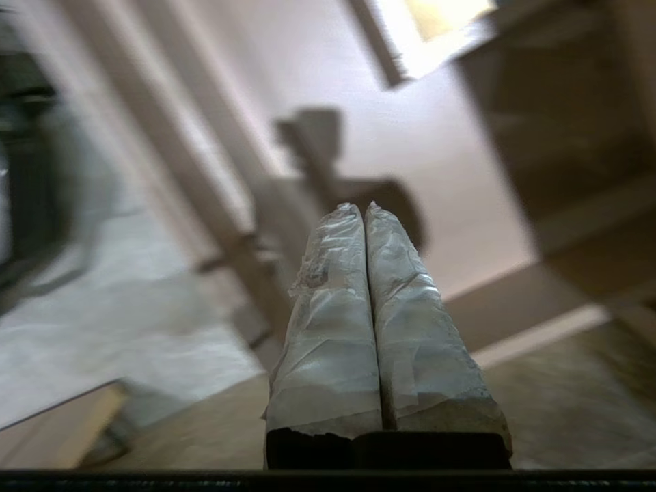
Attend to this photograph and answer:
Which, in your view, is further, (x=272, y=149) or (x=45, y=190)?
(x=45, y=190)

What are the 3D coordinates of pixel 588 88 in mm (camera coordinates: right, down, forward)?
(259, -157, 439)

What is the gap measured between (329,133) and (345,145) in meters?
0.021

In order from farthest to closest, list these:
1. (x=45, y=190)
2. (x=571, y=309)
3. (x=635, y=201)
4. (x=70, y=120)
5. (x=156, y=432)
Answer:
1. (x=156, y=432)
2. (x=70, y=120)
3. (x=45, y=190)
4. (x=635, y=201)
5. (x=571, y=309)

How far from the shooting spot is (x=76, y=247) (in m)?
0.834

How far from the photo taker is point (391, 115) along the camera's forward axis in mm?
465

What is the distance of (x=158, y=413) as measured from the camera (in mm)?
943

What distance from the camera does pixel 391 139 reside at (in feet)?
1.551

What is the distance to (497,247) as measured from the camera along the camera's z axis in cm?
49.5

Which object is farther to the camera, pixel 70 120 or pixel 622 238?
pixel 70 120

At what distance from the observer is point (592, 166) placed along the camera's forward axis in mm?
459

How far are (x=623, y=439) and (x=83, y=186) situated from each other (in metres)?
0.872

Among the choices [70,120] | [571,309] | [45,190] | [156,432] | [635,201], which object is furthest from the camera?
[156,432]

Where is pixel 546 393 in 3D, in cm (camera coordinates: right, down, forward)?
(25.1, 16.9, 50.4)

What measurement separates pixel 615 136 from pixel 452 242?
194 mm

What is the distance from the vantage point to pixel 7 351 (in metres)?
0.906

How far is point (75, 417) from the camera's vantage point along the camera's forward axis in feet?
2.692

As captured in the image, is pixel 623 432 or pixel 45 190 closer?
pixel 623 432

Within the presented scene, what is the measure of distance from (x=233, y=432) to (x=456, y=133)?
62.7 centimetres

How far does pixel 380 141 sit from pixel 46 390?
0.910m

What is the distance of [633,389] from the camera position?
45.0 centimetres

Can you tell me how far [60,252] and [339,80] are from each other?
0.674m

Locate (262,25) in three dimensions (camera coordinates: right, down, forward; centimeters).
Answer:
(-6.7, -22.4, 44.7)
